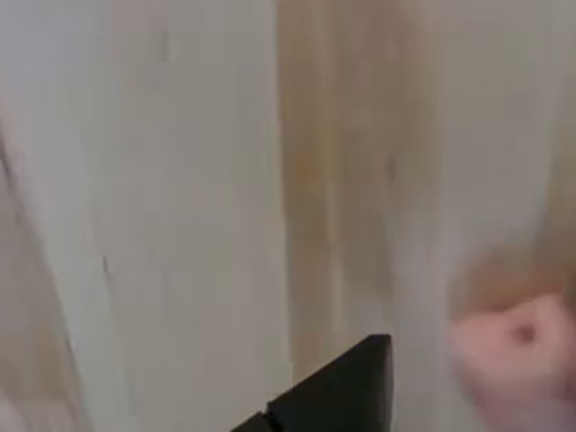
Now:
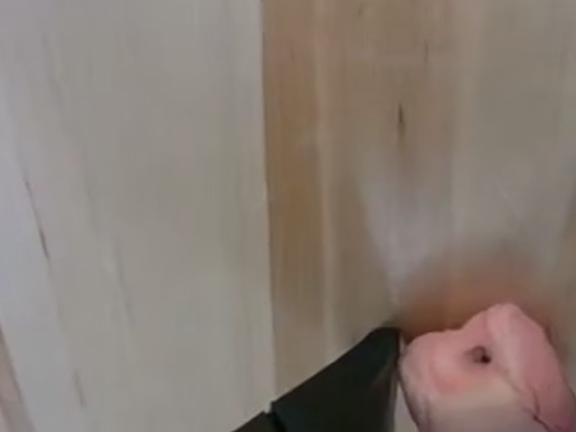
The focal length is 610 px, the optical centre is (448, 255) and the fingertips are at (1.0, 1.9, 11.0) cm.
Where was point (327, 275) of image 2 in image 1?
[334, 292]
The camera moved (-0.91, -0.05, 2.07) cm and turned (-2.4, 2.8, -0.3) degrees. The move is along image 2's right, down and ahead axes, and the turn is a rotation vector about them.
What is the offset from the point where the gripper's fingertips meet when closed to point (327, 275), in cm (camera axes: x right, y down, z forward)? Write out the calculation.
Same point in image 1: (334, 292)
Lens distortion: small
With the camera's turn undone = (334, 292) rotated by (2.4, -2.8, 0.3) degrees = (303, 266)
Shift in x = 303 − 327 = -24 px
Pixels from centre = 303 − 448 = -145 px
Depth = (focal length × move right − pixels from centre × move ahead) / shift = (610 × (-0.91) − (-145) × 2.07) / (-24) = (-555.1 − (-300.15)) / (-24) = -254.95 / (-24) = 10.6 cm
Right of the camera = (x − centre x) × depth / focal length = (327 − 448) × 10.6 / 610 = -2.1 cm
Down from the camera = (y − centre y) × depth / focal length = (275 − 255) × 10.6 / 610 = 0.3 cm
Offset = (right, down, depth) − fingertips = (-2.1, 0.3, 10.6) − (1.0, 1.9, 11.0) = (-3.1, -1.6, -0.4) cm
Would the fingertips close on that exact spot? maybe
